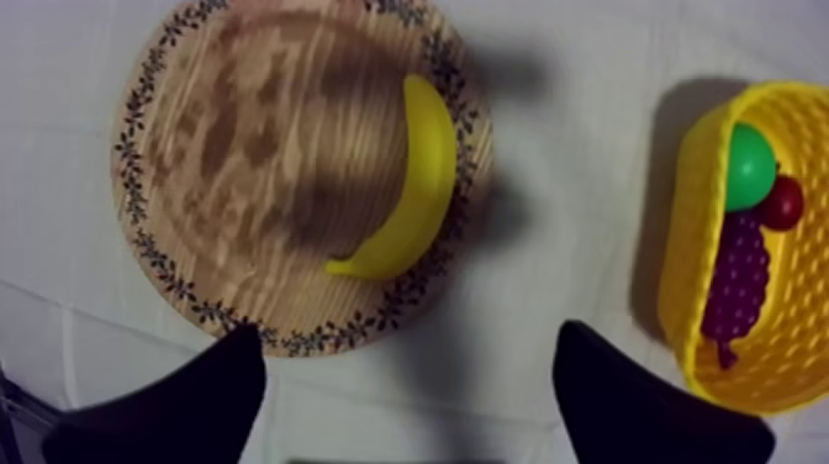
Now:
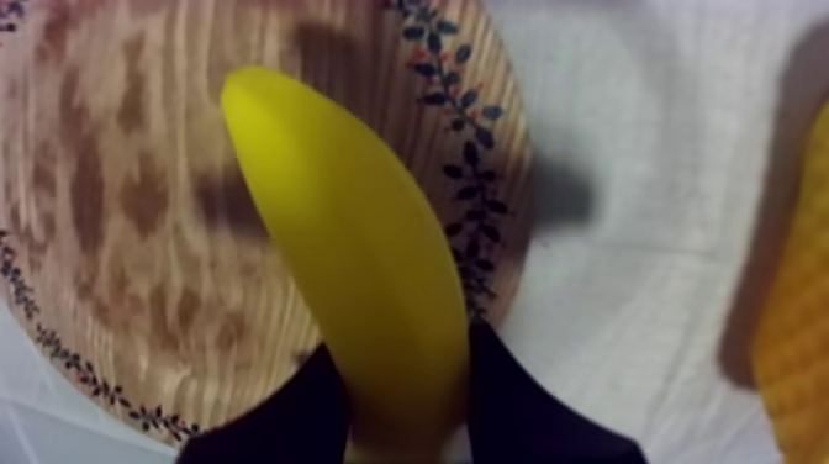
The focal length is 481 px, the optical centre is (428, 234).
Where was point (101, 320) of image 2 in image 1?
[197, 229]
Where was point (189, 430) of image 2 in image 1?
[239, 321]
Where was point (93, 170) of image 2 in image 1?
[229, 123]
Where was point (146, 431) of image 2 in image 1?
[201, 323]
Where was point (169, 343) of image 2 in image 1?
[245, 249]
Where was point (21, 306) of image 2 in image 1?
[130, 213]
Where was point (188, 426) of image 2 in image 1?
[239, 318]
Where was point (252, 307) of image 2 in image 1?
[315, 223]
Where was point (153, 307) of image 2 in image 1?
[243, 220]
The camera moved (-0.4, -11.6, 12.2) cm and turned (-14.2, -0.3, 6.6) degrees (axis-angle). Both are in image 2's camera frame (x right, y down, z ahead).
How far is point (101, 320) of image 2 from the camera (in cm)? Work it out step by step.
In image 1: (197, 229)
Lens distortion: too large to triangulate
Estimated depth ≈ 21.6 cm
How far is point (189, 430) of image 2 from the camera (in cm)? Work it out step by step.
In image 1: (239, 321)
Lens distortion: too large to triangulate
Estimated depth ≈ 23.6 cm
